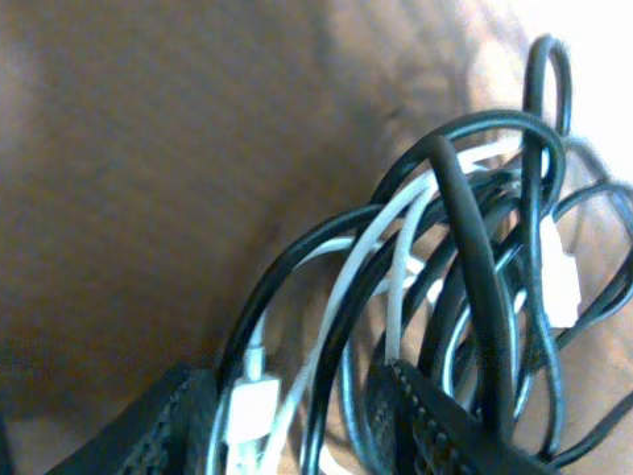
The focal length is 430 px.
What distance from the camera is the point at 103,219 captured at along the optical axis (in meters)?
0.080

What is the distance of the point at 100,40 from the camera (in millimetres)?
74

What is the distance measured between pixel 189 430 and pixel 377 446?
0.055 meters

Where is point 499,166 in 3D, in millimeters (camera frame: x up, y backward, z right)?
(23, -140, 58)

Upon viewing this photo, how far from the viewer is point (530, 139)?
4.98 inches

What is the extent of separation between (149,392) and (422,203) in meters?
0.077

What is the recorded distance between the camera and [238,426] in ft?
0.328

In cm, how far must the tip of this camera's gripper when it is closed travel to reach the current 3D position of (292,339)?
2.0

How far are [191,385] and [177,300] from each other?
1.8 cm

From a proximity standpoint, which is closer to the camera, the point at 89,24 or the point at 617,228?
the point at 89,24

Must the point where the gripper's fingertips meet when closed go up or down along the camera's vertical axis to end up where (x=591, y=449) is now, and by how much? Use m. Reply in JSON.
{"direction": "down", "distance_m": 0.102}

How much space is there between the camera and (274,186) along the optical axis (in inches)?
4.04

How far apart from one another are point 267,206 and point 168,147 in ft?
0.089

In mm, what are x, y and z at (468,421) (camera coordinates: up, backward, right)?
(-29, -68, 23)

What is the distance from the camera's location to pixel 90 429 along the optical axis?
0.085 m

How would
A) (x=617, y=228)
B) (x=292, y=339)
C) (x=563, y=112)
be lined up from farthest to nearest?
(x=617, y=228), (x=563, y=112), (x=292, y=339)

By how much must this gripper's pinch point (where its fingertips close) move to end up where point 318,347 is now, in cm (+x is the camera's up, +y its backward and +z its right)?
(0.7, -0.8, 0.7)

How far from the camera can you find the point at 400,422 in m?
0.080

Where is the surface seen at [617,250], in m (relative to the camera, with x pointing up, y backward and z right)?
(-0.007, -0.252, 0.170)

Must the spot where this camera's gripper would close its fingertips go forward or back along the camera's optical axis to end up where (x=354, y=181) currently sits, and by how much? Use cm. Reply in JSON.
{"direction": "forward", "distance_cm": 2.3}

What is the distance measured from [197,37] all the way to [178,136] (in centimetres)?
2.0

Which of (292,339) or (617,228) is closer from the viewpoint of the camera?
(292,339)

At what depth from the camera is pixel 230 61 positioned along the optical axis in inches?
3.54

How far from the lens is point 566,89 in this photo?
0.560 ft

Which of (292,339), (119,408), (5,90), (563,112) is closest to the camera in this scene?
(5,90)

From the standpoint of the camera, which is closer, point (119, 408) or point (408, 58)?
point (119, 408)
